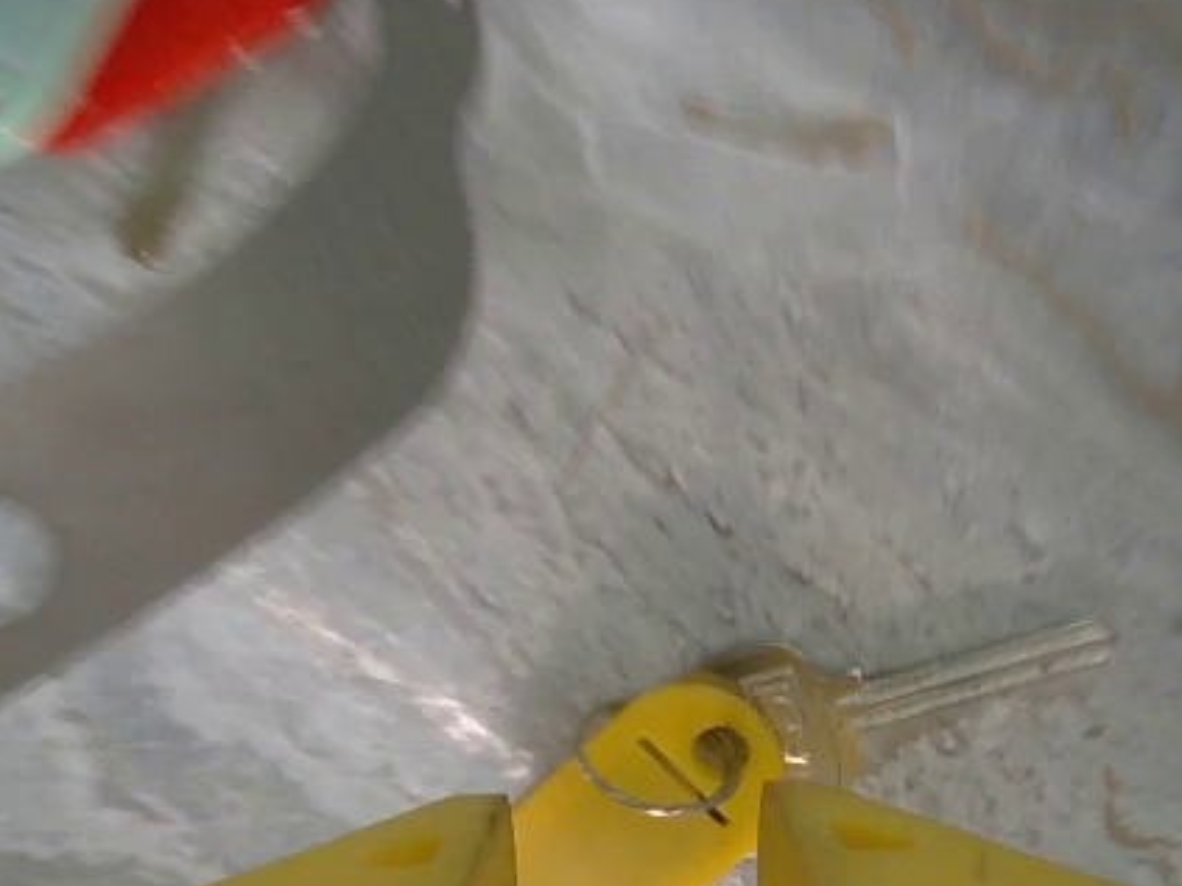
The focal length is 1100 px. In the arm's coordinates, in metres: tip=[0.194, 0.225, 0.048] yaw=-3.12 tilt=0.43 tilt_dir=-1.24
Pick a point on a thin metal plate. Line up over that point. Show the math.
Thin metal plate: at (166, 440)
Going straight down, the gripper lands at: (675, 730)
Gap right in the image ≈ -0.063 m
Gap up in the image ≈ 0.034 m
Image right, in the arm's axes = (cos(yaw), sin(yaw)) = (cos(-3.12), sin(-3.12)) = (-1.000, -0.022)
Image up, in the arm's axes = (-sin(yaw), cos(yaw)) = (0.022, -1.000)
Move = gap right · image right + gap up · image up = -0.063 · (-1.000, -0.022) + 0.034 · (0.022, -1.000) = (0.064, -0.033) m
Target = tip + move = (0.194, 0.225) + (0.064, -0.033) = (0.258, 0.192) m
Distance to move = √(0.064² + (-0.033)²) = 0.072 m
Lined up before moving (within 0.02 m)? 0.072 ≥ 0.02, so no
